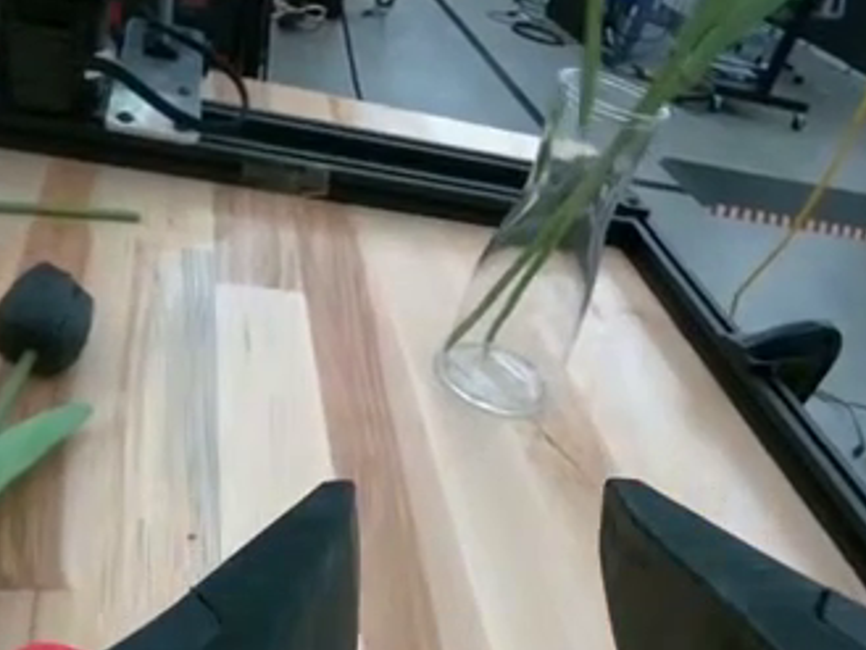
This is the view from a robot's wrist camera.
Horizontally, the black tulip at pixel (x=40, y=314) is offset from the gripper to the left.
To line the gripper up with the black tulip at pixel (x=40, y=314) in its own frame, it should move 14.5 cm left and 3.4 cm down.
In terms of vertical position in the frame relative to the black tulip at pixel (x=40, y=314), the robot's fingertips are further down.
